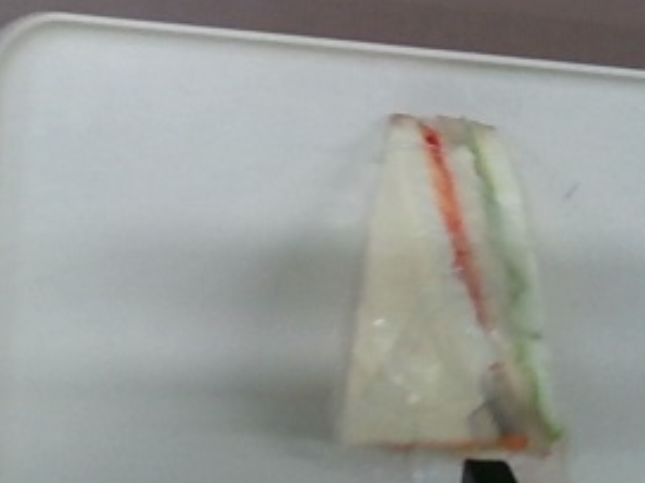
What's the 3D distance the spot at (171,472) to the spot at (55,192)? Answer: roughly 133 mm
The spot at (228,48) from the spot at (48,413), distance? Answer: roughly 177 mm
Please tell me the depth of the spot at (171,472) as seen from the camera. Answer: roughly 410 mm
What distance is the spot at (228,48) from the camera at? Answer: roughly 384 mm
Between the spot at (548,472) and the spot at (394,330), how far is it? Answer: roughly 97 mm
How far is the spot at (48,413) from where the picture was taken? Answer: roughly 400 mm
